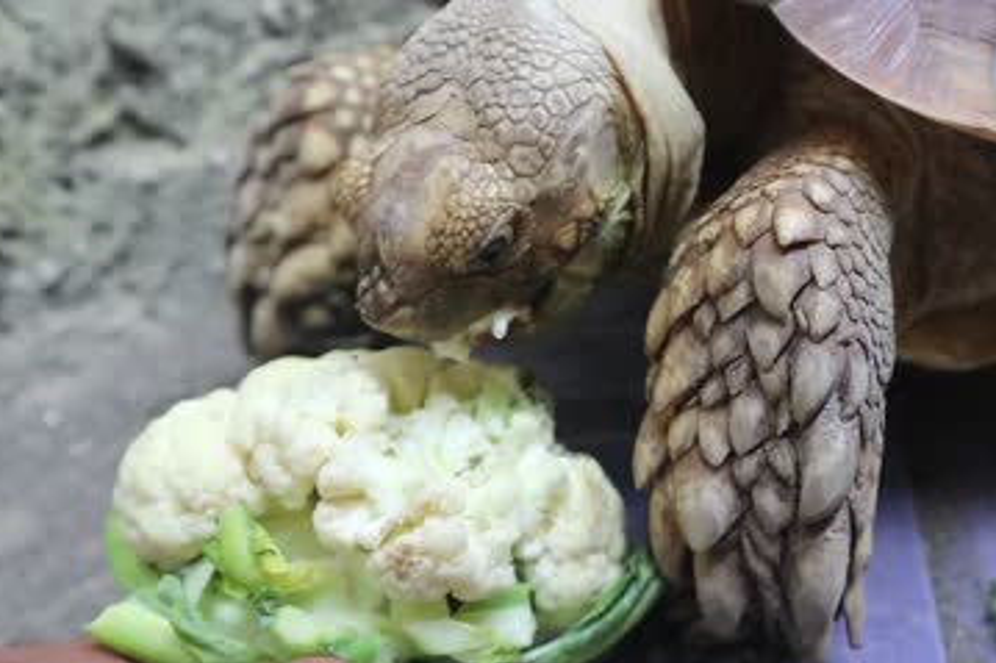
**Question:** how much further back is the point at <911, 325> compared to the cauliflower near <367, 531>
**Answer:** It's 106 mm farther away.

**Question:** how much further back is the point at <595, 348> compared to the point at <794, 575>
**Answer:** It's 125 mm farther away.

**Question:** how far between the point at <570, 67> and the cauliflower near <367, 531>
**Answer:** About 107 mm, straight-line.

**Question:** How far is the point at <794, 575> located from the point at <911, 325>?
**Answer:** ~110 mm

